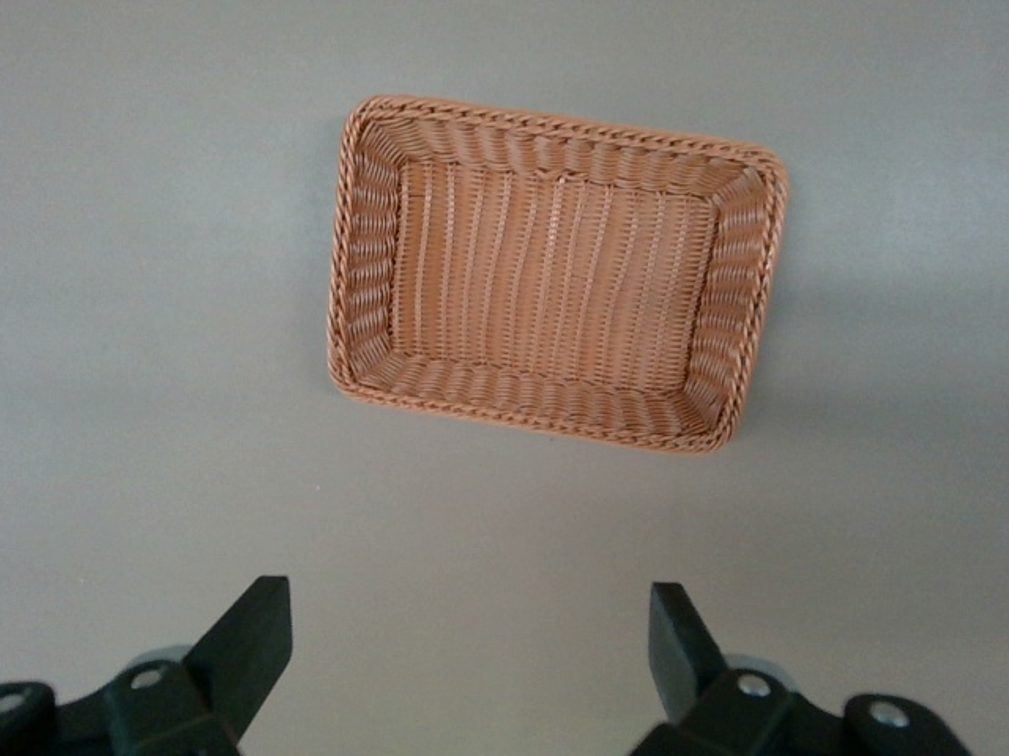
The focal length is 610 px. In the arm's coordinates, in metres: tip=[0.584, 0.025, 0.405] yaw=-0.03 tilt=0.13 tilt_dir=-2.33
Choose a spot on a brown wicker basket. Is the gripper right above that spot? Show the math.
Brown wicker basket: pixel (555, 274)
Spot straight below the gripper: (535, 372)
Gap right in the image: about 0.018 m
Gap up in the image: about 0.088 m
Image right, in the arm's axes = (cos(yaw), sin(yaw)) = (cos(-0.03), sin(-0.03)) = (1.000, -0.030)
Image up, in the arm's axes = (-sin(yaw), cos(yaw)) = (0.030, 1.000)
Move = gap right * image right + gap up * image up = 0.018 * (1.000, -0.030) + 0.088 * (0.030, 1.000) = (0.021, 0.087) m
New position = tip + move = (0.584, 0.025) + (0.021, 0.087) = (0.605, 0.112) m
Distance to move = sqrt(0.021^2 + 0.087^2) = 0.089 m
Lined up (within 0.02 m)? 0.089 >= 0.02, so no
